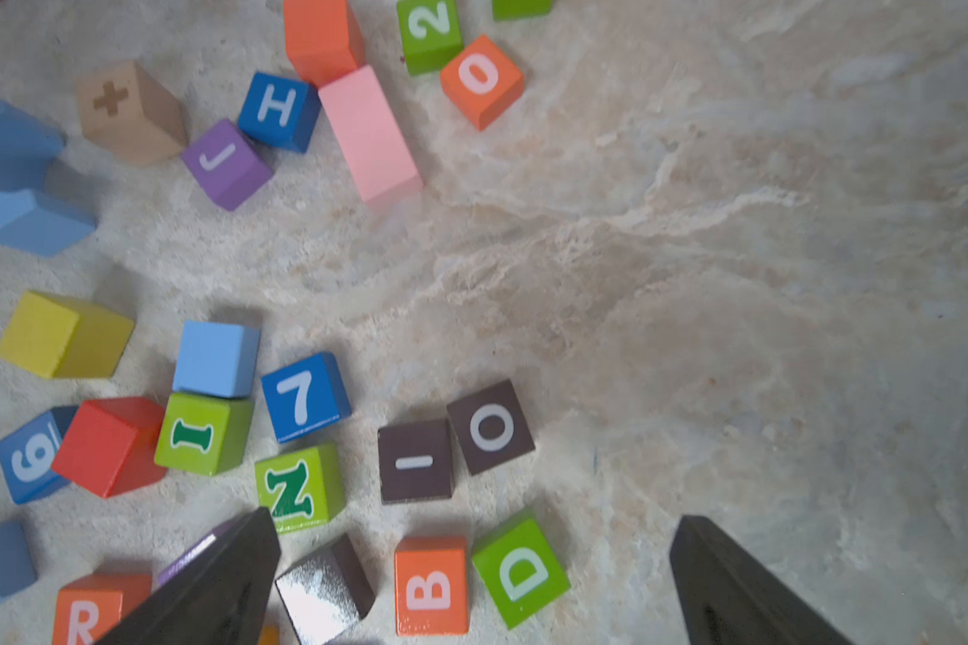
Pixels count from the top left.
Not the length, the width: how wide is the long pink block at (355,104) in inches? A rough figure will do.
1 in.
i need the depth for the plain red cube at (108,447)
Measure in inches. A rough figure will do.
7 in.
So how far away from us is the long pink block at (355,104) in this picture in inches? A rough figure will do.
8 in.
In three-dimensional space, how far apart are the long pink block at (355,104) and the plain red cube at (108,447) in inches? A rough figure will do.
7 in.
